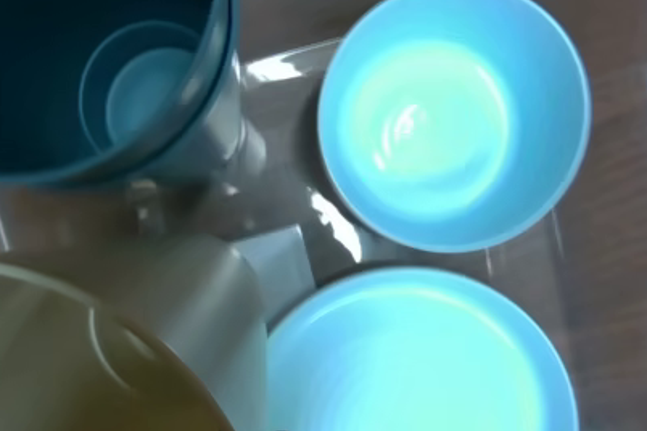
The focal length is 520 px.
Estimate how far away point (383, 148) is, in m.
0.261
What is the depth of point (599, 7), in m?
0.294
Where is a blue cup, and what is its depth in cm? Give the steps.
Position in the image: (454, 123)
Edge pixels: (319, 115), (589, 115)
Span in the image = 589 - 319 = 270 px
Actual span: about 12.2 cm
Depth = focal length * actual span / span in the image = 520 * 12.2 / 270 = 23.5 cm
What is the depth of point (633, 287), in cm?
30.8
